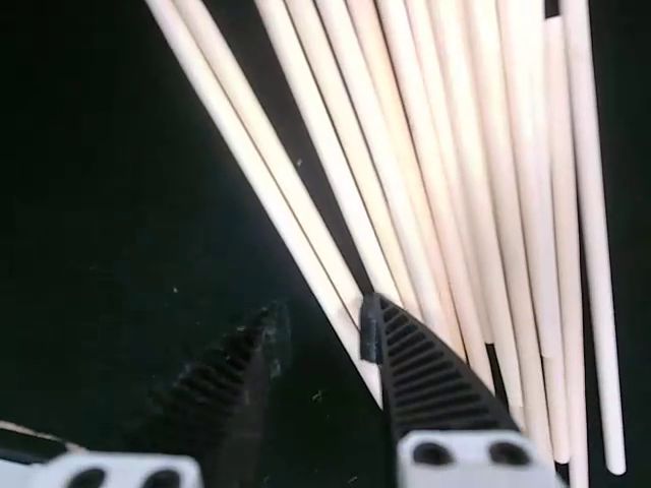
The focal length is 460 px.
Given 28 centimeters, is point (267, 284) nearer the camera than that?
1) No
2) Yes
2) Yes

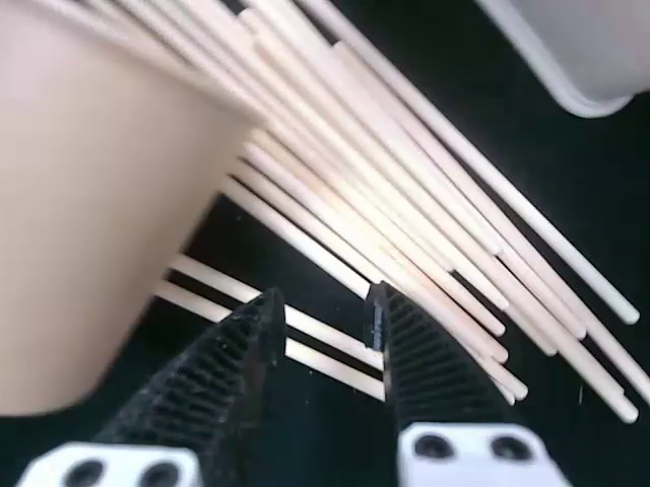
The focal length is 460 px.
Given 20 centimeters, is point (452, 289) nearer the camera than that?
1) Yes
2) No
1) Yes

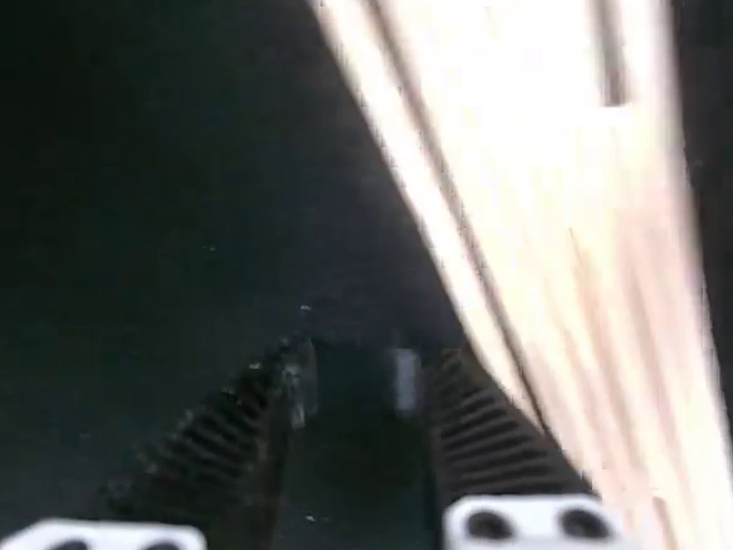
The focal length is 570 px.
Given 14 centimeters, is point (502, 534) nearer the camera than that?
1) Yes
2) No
1) Yes

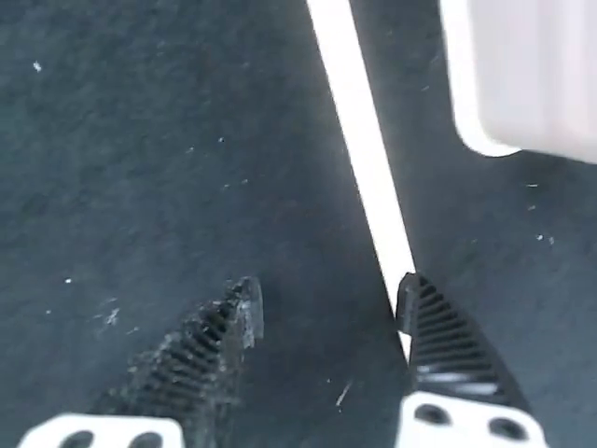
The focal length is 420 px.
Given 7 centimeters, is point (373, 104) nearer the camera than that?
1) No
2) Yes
1) No

